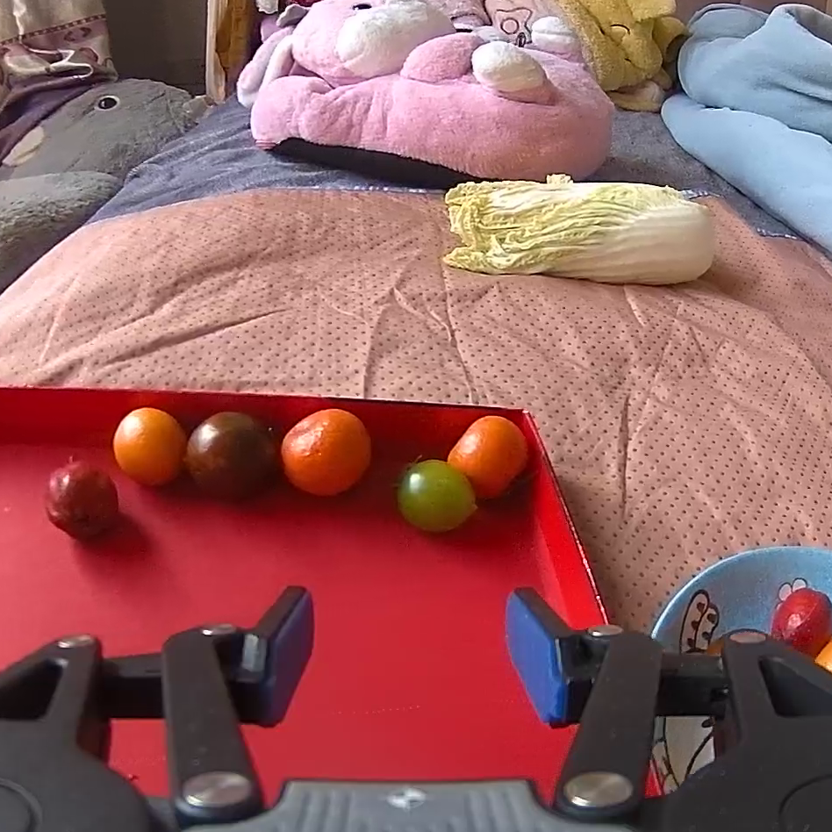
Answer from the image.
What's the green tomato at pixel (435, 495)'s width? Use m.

Approx. 0.031 m

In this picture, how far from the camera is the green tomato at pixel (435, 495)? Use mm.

Approx. 271 mm

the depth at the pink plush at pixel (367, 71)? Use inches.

Approx. 22.2 in

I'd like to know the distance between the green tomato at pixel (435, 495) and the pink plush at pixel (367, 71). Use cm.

Approx. 48.7 cm

